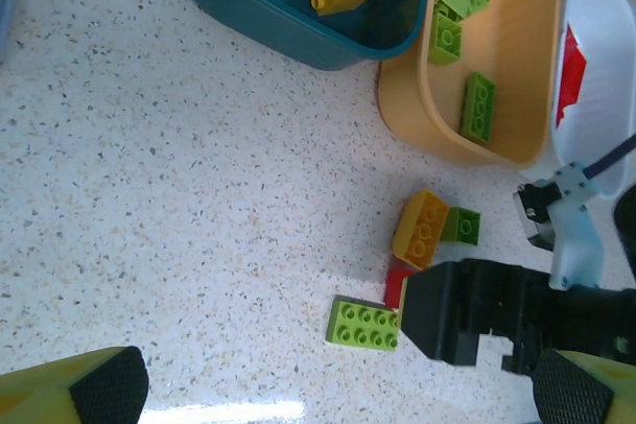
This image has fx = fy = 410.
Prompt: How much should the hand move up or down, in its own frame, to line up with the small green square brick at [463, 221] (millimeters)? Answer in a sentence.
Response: The TCP, moving up or down in gripper coordinates to center on the small green square brick at [463, 221], needs to go 94 mm down.

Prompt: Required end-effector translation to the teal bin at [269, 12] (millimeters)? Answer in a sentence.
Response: For the jaws to reach the teal bin at [269, 12], they need to travel 40 mm left, 74 mm up and 181 mm forward.

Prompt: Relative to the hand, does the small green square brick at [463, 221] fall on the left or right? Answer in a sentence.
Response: Relative to my fingers, the small green square brick at [463, 221] is on my right.

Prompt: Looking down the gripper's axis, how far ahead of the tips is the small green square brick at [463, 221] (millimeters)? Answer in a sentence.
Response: To be level with the small green square brick at [463, 221], the gripper must still advance 259 mm.

